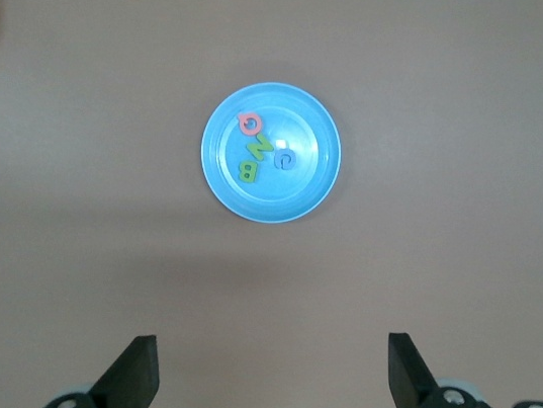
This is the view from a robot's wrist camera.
<question>Do we move right or left to line up with the blue plate at (270, 140)?
A: left
B: right</question>
<answer>A: left</answer>
<question>What is the forward (approach-axis) distance from the jaw tips to the blue plate at (270, 140)?
A: 42.2 centimeters
B: 28.6 centimeters
C: 19.4 centimeters</question>
<answer>A: 42.2 centimeters</answer>
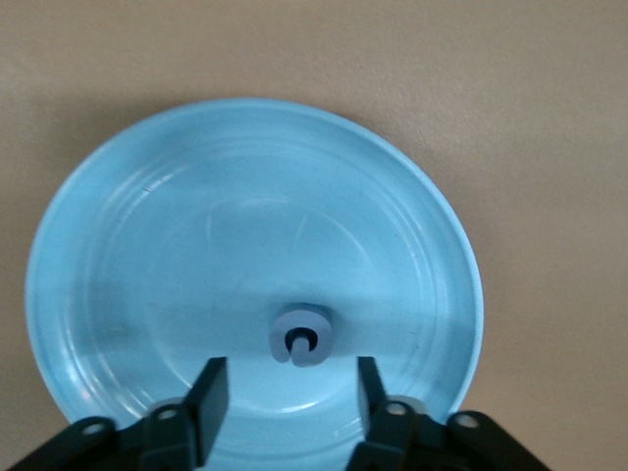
<question>Do we move right or left to line up with the blue plate at (223, 213)?
A: left
B: right</question>
<answer>A: left</answer>
<question>What is the forward (approach-axis) distance from the jaw tips to the blue plate at (223, 213) (cm)?</question>
<answer>1.3 centimeters</answer>
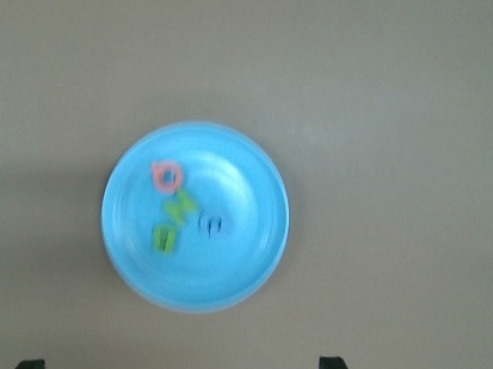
<question>What is the forward (approach-axis) distance from the jaw tips to the blue plate at (195, 210)?
A: 17.6 centimeters
B: 34.6 centimeters</question>
<answer>B: 34.6 centimeters</answer>
